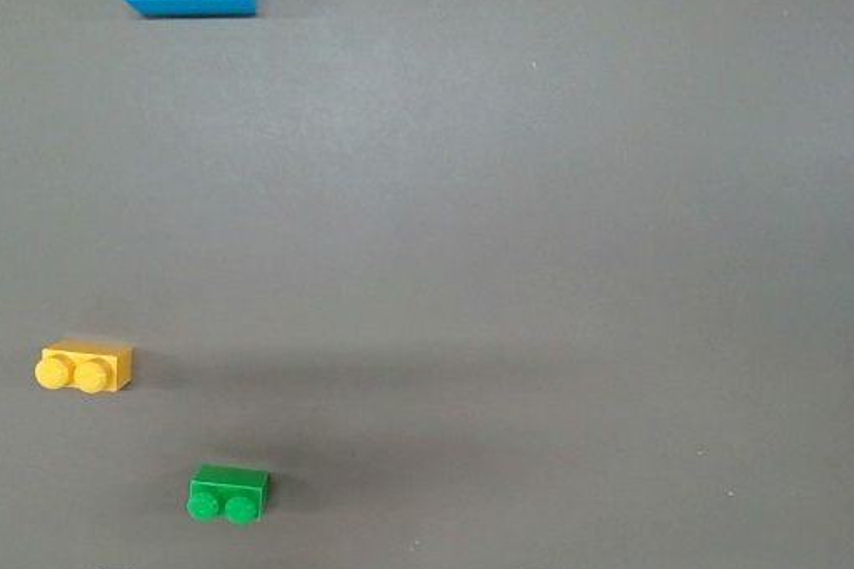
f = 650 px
Question: Suppose you tipped the photo onto its side so its top edge faced right. Which of the yellow block at (87, 367) or the green two-stud brick at (229, 494) would sit nearer the right edge?
Answer: The yellow block.

Question: In a mirror-image copy of the picture, is the yellow block at (87, 367) farther left than the green two-stud brick at (229, 494)?
Answer: No.

Question: Is it wrong to say the green two-stud brick at (229, 494) isn't to the left of the yellow block at (87, 367)?
Answer: No.

Question: If the photo is rotated 90 degrees clockwise, which ends up farther right: the yellow block at (87, 367) or the green two-stud brick at (229, 494)?
Answer: The yellow block.

